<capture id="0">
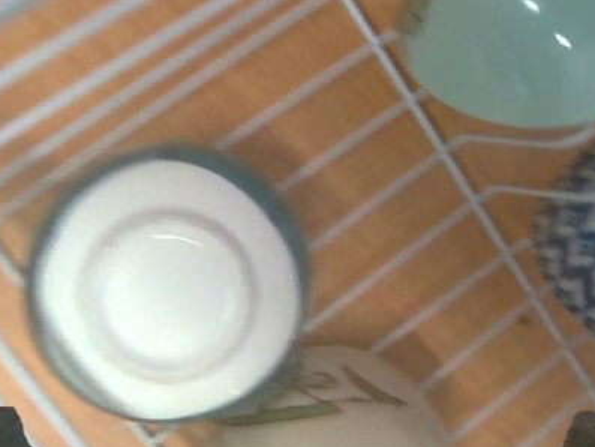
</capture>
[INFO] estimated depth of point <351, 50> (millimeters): 292
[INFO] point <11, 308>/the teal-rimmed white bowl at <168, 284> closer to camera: teal-rimmed white bowl at <168, 284>
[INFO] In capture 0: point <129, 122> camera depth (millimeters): 265
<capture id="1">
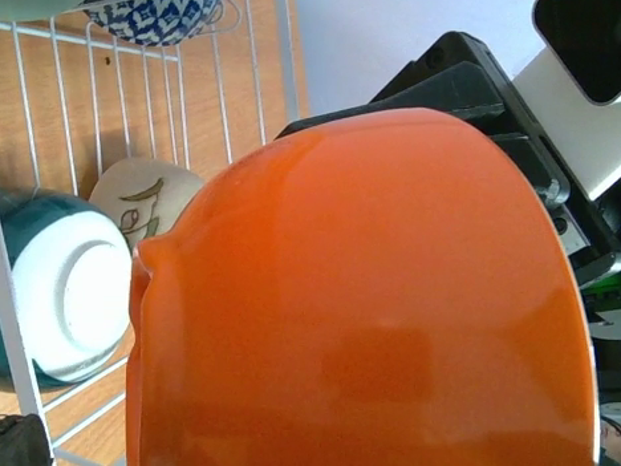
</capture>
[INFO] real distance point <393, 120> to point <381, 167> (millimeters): 14
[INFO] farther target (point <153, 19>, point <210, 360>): point <153, 19>
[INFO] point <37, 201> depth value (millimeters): 254
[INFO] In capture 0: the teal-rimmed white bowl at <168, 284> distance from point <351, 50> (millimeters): 157
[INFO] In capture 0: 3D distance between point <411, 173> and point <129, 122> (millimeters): 137
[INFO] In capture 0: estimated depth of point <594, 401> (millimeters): 321
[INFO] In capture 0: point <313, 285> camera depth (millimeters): 284
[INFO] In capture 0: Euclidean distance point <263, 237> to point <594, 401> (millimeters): 226
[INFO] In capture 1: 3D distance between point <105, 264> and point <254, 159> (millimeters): 202
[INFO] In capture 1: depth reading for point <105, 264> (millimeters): 269
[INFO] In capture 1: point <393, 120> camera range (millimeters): 95
